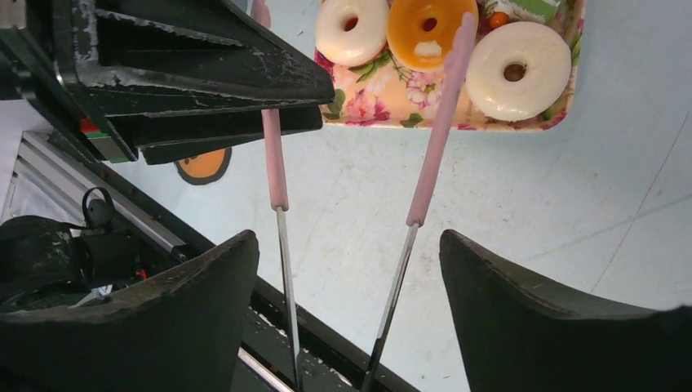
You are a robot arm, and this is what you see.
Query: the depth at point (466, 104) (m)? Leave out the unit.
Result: 0.287
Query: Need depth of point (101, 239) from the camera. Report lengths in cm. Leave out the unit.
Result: 40.2
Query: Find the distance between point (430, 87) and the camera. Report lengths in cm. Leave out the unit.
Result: 29.9
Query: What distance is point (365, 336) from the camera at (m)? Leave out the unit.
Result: 0.328
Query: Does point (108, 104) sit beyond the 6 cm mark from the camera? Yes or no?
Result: Yes.
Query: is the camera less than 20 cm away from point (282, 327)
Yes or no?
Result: No.
